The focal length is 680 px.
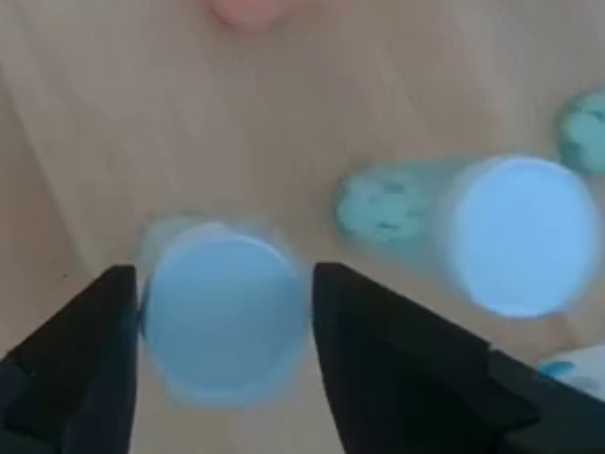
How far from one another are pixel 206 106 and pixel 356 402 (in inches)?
3.67

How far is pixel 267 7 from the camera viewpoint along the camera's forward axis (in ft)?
0.52

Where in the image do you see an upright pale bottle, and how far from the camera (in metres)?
[221, 318], 0.106 metres

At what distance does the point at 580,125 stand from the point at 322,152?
0.213 feet

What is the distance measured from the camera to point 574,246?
0.411 feet

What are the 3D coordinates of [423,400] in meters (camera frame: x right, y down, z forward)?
(0.012, 0.018, 0.079)

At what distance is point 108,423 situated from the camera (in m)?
0.07

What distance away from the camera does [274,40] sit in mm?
170

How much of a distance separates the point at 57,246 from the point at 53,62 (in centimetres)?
6.7

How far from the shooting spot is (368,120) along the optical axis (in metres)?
0.18

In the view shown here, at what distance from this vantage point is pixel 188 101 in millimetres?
166

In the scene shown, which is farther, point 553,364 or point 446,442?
point 553,364

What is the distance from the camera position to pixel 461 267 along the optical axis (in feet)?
0.40

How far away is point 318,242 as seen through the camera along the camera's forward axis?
17.8cm

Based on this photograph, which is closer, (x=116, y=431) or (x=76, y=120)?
(x=116, y=431)

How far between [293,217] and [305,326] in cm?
6.8

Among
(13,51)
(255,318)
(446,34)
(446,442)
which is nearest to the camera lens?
(446,442)

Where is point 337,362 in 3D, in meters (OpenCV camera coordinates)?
(0.004, 0.019, 0.102)
